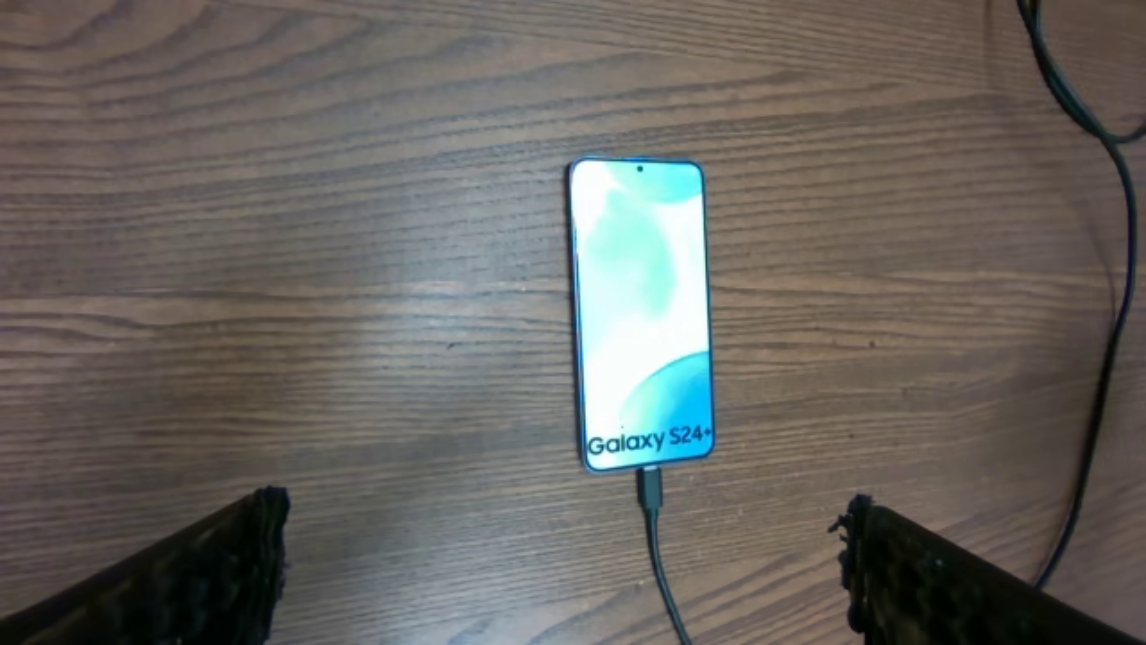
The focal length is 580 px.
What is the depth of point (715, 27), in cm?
32.1
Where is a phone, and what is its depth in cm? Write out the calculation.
Pixel: (638, 226)
Edge pixels: (635, 159), (649, 465)
Span in pixels = √((649 - 635)² + (465 - 159)²) = 306 px
Real span ≈ 15.6 cm
Distance from the camera = focal length · real span / span in pixels = 580 · 15.6 / 306 = 29.6 cm
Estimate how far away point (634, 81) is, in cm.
30.5
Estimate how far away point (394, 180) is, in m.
0.27
